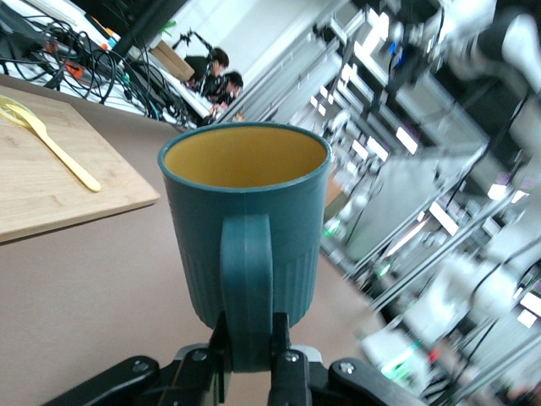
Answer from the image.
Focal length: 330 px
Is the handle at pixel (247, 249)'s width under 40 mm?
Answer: yes
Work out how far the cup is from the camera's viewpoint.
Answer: approximately 107 mm
